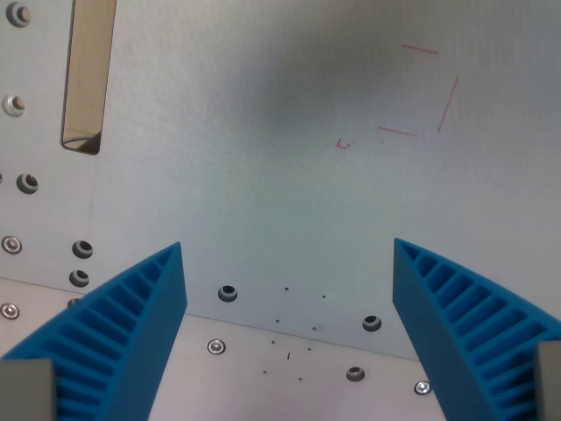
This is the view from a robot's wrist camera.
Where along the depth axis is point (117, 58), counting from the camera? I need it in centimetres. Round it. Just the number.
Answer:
31
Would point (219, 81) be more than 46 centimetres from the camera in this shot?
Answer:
No
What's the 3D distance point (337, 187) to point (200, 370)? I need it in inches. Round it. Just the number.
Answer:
7
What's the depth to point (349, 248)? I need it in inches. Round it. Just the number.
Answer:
15
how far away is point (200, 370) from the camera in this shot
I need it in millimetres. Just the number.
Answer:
414
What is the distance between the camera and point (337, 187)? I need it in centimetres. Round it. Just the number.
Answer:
35
